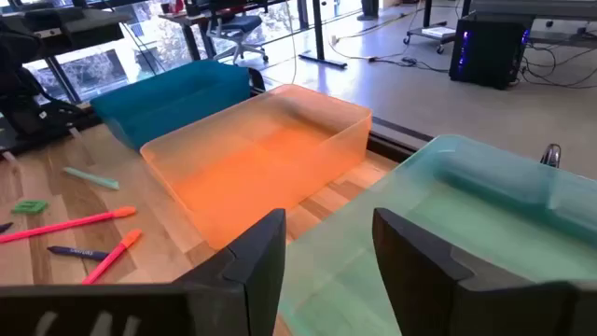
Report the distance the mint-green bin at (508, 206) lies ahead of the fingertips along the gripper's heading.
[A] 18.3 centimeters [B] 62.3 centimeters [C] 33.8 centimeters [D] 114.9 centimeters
[A] 18.3 centimeters
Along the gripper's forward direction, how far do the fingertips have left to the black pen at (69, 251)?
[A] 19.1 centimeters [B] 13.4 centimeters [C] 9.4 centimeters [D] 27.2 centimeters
[A] 19.1 centimeters
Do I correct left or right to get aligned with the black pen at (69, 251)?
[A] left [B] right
[A] left
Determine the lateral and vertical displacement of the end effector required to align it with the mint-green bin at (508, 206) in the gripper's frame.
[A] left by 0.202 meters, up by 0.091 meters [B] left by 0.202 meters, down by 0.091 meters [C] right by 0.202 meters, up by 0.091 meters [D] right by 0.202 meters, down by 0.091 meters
[D] right by 0.202 meters, down by 0.091 meters
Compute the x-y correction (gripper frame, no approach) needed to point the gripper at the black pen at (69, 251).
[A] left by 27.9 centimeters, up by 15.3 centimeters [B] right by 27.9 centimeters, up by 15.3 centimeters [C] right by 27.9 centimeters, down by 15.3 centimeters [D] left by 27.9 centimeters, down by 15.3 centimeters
[D] left by 27.9 centimeters, down by 15.3 centimeters
